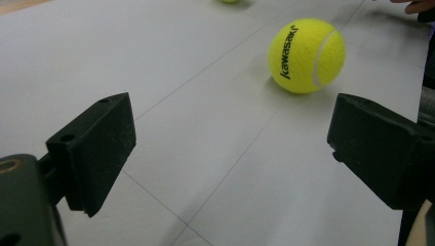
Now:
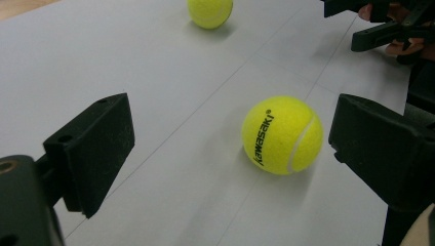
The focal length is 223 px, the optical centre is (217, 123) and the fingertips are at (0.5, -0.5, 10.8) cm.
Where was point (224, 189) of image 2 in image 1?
[250, 111]
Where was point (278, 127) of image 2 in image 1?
[302, 35]
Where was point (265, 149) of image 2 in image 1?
[291, 57]
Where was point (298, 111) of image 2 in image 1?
[320, 23]
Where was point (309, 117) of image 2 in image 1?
[331, 27]
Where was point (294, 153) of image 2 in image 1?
[319, 57]
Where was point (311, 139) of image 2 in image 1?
[334, 45]
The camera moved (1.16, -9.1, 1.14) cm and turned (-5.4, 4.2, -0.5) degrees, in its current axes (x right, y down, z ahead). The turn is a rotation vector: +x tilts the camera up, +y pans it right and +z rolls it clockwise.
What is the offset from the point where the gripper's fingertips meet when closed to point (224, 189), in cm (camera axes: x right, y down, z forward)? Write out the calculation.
In image 1: (250, 111)
Lens distortion: small
Corrected for the turn = (250, 111) rotated by (5.4, -4.2, 0.5) degrees = (234, 90)
Disparity in y = 90 - 189 = -99 px
Pixels from centre = 90 - 123 = -33 px
Depth = (focal length * move down - pixels from centre * move ahead) / disparity = (223 * (-9.1) - (-33) * 1.14) / (-99) = (-2029.3 - (-37.62)) / (-99) = -1991.68 / (-99) = 20.1 cm
Right of the camera = (x - centre x) * depth / focal length = (224 - 217) * 20.1 / 223 = 0.6 cm
Down from the camera = (y - centre y) * depth / focal length = (189 - 123) * 20.1 / 223 = 5.9 cm
Offset = (right, down, depth) - fingertips = (0.6, 5.9, 20.1) - (0.5, -0.5, 10.8) = (0.1, 6.4, 9.3) cm
If I closed now, would that point be between the fingertips? no
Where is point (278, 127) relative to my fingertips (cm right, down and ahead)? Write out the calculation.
In image 1: (302, 35)
Lens distortion: small
Corrected for the turn = (302, 35) rotated by (5.4, -4.2, 0.5) degrees = (288, 13)
Disparity in y = 13 - 127 = -114 px
Pixels from centre = 13 - 123 = -110 px
Depth = (focal length * move down - pixels from centre * move ahead) / disparity = (223 * (-9.1) - (-110) * 1.14) / (-114) = (-2029.3 - (-125.4)) / (-114) = -1903.9 / (-114) = 16.7 cm
Right of the camera = (x - centre x) * depth / focal length = (278 - 217) * 16.7 / 223 = 4.6 cm
Down from the camera = (y - centre y) * depth / focal length = (127 - 123) * 16.7 / 223 = 0.3 cm
Offset = (right, down, depth) - fingertips = (4.6, 0.3, 16.7) - (0.5, -0.5, 10.8) = (4.1, 0.8, 5.9) cm
If I closed now, would that point be between the fingertips? no
